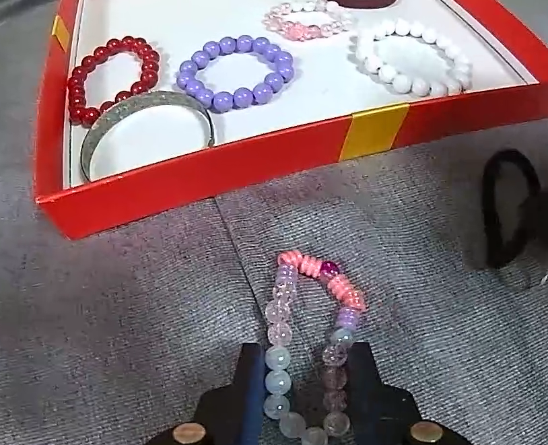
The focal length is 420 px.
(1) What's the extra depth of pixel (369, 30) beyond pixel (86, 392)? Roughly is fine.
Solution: ~4 in
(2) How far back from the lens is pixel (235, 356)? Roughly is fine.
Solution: ~5 in
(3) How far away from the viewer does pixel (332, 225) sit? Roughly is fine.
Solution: ~6 in
